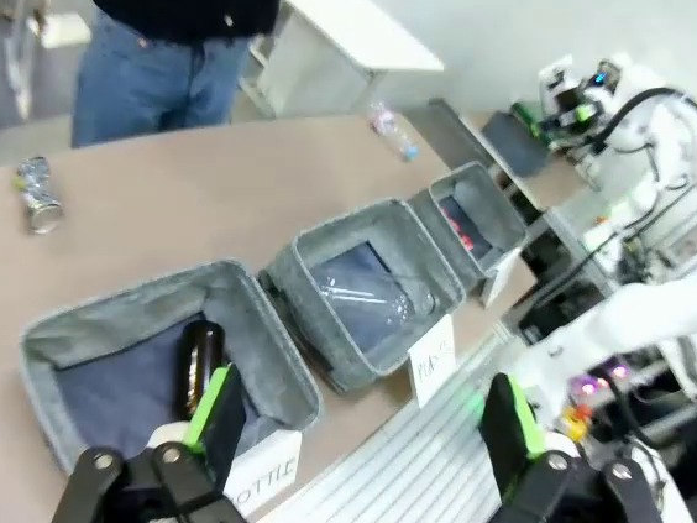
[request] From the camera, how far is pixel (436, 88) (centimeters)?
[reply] 344.8 centimeters.
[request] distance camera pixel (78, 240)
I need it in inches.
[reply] 21.0 inches.
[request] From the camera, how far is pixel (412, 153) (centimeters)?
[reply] 106.2 centimeters.
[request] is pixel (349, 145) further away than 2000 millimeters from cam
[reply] No.
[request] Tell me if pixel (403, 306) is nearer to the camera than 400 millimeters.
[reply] No.
